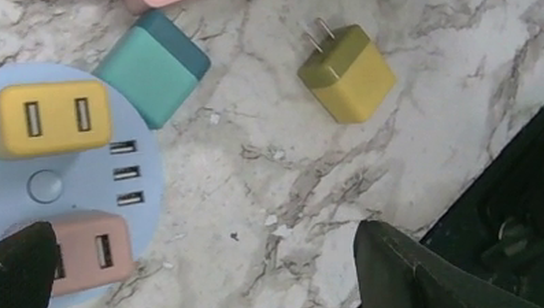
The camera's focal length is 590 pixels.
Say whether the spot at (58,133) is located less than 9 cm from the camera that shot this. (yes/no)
no
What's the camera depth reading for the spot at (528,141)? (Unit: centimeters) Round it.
47 cm
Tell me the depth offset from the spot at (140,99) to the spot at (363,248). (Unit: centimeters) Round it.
-14 cm
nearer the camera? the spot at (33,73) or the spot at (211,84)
the spot at (33,73)
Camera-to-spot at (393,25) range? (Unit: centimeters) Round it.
40 cm
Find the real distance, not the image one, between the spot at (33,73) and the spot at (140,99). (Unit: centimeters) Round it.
5 cm
